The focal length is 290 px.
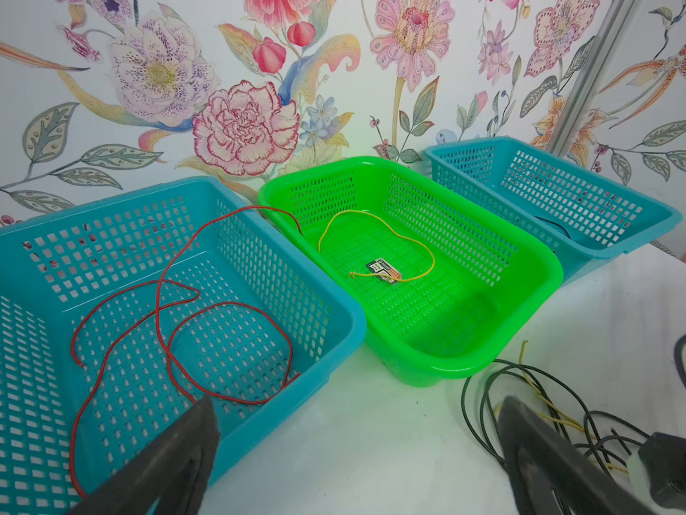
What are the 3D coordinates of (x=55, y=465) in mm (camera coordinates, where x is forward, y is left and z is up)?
(240, 222, -151)

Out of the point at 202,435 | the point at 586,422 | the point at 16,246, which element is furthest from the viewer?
the point at 16,246

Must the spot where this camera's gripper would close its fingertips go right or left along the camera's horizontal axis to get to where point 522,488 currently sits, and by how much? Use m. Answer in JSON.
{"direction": "right", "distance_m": 0.046}

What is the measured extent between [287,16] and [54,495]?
50.2 centimetres

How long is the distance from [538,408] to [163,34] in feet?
1.917

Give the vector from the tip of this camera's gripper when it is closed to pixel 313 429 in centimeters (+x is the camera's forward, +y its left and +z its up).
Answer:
(18.9, 3.3, -10.8)

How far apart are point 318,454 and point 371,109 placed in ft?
1.545

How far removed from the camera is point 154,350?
1.114ft

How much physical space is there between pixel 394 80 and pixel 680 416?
559 millimetres

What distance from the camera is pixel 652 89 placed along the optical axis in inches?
21.41

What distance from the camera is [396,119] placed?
521 mm

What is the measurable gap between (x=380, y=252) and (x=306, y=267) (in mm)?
207

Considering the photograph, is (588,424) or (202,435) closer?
(202,435)

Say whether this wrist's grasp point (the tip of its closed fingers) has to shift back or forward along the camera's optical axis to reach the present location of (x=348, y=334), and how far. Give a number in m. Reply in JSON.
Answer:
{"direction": "forward", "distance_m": 0.144}

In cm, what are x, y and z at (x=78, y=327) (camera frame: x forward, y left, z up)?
(35.2, 30.4, -7.5)

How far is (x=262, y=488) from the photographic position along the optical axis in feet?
0.832

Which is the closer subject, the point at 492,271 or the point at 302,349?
the point at 302,349

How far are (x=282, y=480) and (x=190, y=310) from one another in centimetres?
22.3

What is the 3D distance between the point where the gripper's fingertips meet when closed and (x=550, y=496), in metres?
0.056

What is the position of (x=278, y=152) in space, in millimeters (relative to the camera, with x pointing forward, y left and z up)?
(479, 105, 162)

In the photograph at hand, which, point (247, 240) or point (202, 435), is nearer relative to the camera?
point (202, 435)

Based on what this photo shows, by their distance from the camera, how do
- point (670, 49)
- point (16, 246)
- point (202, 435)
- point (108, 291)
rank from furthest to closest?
point (670, 49)
point (108, 291)
point (16, 246)
point (202, 435)

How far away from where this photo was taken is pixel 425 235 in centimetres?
48.6

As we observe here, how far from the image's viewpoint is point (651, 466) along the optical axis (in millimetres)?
166

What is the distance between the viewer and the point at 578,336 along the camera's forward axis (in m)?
0.372

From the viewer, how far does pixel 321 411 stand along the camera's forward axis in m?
0.298

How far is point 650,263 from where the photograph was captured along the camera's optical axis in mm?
491
